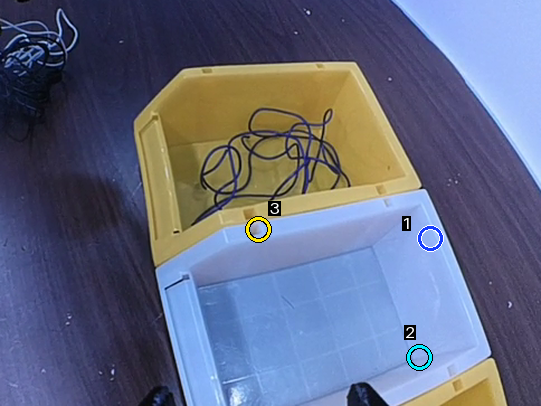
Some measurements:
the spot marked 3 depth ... 20.4 cm
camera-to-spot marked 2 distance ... 25.5 cm
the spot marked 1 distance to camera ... 23.2 cm
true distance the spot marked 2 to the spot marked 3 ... 16.4 cm
